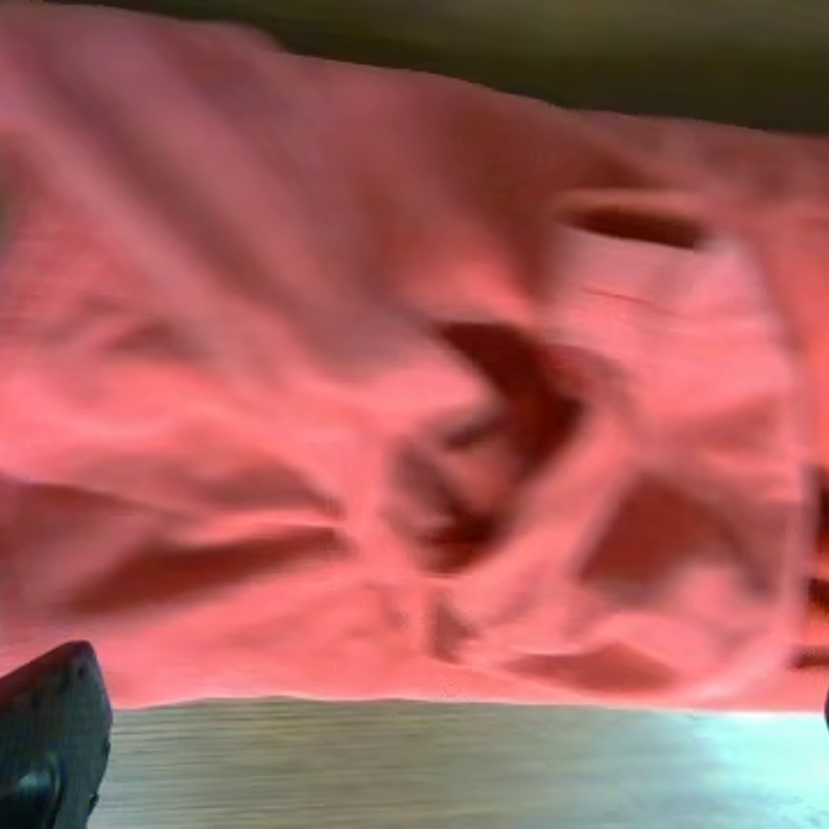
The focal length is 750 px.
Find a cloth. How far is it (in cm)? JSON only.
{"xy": [480, 394], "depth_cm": 14.6}
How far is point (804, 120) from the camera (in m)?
0.172
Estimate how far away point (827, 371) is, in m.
0.145
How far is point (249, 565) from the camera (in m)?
0.164
